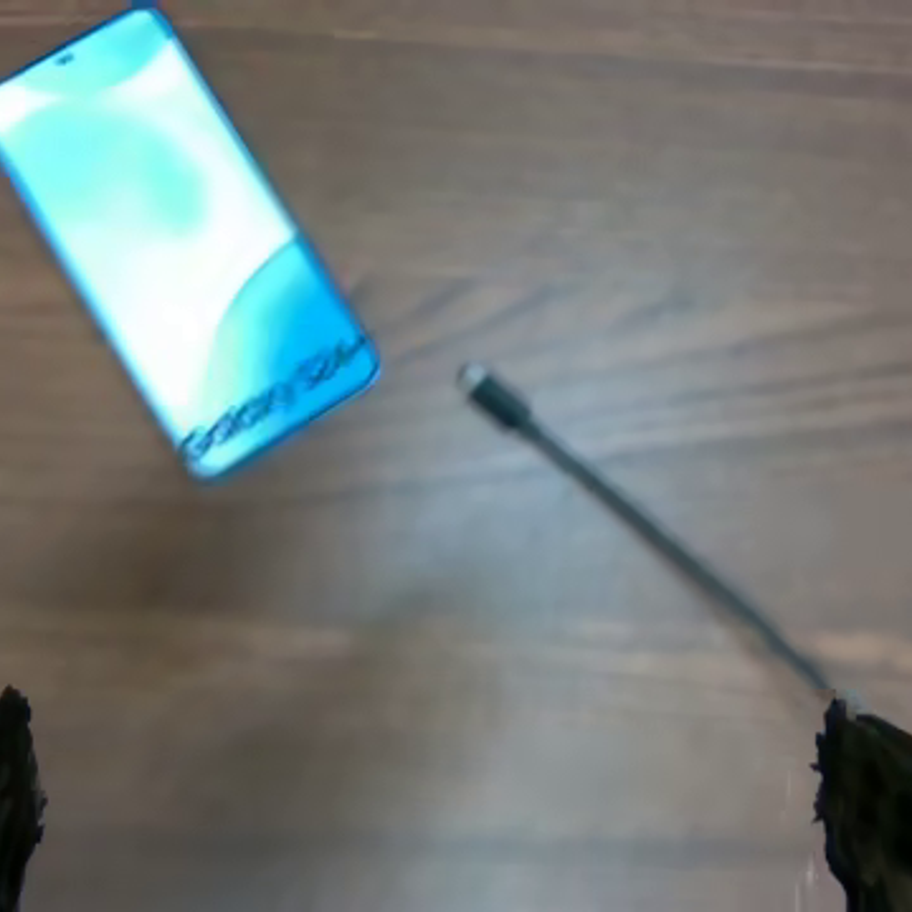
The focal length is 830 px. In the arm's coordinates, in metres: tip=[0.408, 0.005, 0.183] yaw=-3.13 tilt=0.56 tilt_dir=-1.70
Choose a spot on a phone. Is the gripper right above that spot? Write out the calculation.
Phone: at (171, 239)
Going straight down, the gripper lands at: (381, 606)
Gap right in the picture ≈ -0.075 m
Gap up in the picture ≈ 0.126 m
Picture right, in the arm's axes = (cos(yaw), sin(yaw)) = (cos(-3.13), sin(-3.13)) = (-1.000, -0.012)
Picture up, in the arm's axes = (-sin(yaw), cos(yaw)) = (0.012, -1.000)
Move = gap right × picture right + gap up × picture up = -0.075 × (-1.000, -0.012) + 0.126 × (0.012, -1.000) = (0.077, -0.125) m
Target = tip + move = (0.408, 0.005) + (0.077, -0.125) = (0.485, -0.120) m
Distance to move = √(0.077² + (-0.125)²) = 0.147 m
Lined up (within 0.02 m)? 0.147 ≥ 0.02, so no
